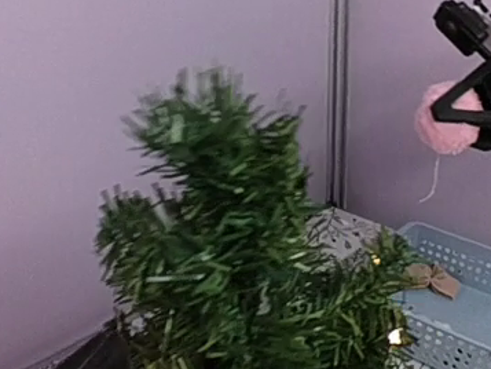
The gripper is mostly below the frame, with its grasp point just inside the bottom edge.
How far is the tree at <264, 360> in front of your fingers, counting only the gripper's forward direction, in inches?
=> about 2.4 inches
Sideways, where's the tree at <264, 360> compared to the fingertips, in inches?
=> left 0.8 inches
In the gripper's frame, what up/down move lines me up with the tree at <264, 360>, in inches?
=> down 3.2 inches
